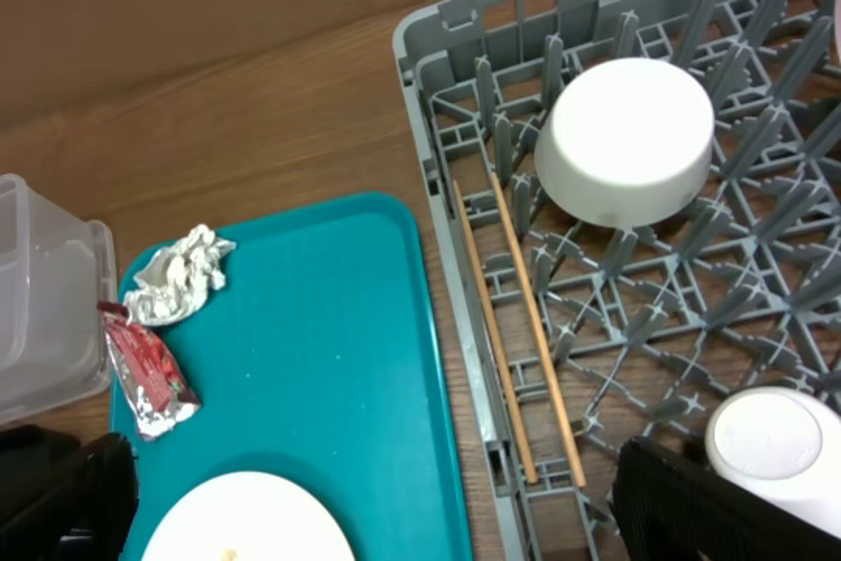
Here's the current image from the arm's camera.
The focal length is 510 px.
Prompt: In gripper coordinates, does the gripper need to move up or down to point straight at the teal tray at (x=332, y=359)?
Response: down

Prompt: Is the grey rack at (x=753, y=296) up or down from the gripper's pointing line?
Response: down

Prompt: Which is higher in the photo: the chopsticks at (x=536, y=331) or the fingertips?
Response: the chopsticks at (x=536, y=331)

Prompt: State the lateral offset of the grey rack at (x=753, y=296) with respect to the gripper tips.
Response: 234 millimetres right

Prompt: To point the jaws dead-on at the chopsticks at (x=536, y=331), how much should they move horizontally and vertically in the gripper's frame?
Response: 116 millimetres right, then 115 millimetres down

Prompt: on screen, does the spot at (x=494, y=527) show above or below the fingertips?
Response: below

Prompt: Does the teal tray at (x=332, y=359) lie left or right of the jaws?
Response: left

